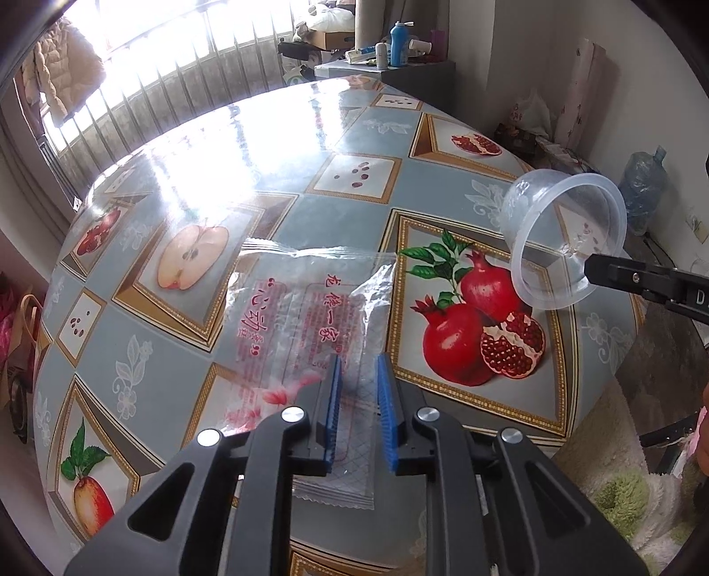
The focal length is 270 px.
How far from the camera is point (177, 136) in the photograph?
350mm

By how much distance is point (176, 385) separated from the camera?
0.129 m

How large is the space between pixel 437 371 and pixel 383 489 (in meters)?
0.063

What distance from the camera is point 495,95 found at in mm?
934

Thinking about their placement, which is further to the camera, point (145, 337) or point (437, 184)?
point (437, 184)

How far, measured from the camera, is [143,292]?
0.167 m

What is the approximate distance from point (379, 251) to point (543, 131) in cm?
158.3

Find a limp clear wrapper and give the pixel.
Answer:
(306, 319)

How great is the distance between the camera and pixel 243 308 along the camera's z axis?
151 millimetres

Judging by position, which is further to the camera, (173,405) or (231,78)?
(231,78)

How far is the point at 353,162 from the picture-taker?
224 mm

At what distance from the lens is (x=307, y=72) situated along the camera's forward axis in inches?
44.87

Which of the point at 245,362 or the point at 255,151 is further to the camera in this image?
the point at 255,151

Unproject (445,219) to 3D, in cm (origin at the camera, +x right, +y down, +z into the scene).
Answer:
(6.3, -5.5, 18.0)

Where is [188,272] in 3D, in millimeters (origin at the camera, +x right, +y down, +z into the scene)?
(-122, -19, 172)

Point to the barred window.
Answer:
(186, 58)

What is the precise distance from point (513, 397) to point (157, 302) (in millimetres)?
234

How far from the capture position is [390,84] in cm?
74.3

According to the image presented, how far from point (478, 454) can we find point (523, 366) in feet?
0.267
